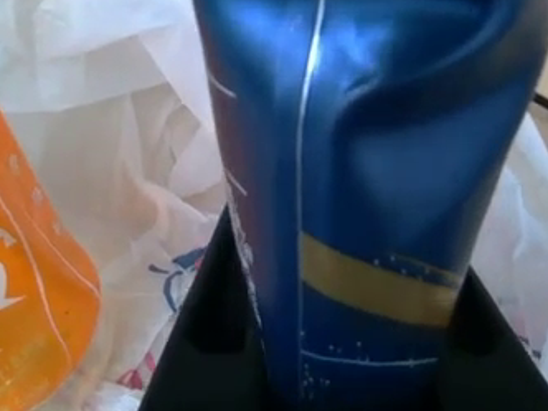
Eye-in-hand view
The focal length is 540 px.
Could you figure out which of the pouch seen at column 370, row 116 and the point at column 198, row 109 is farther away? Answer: The point at column 198, row 109 is the farther one.
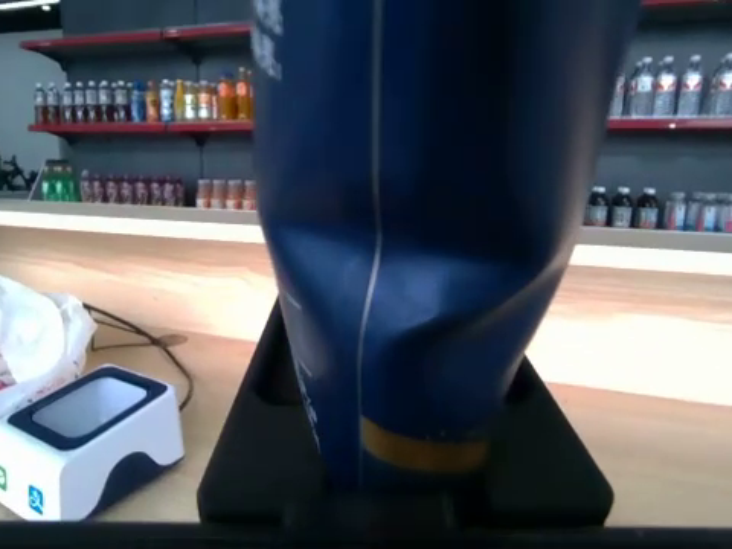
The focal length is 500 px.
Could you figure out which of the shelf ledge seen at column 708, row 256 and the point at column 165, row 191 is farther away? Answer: The point at column 165, row 191 is the farther one.
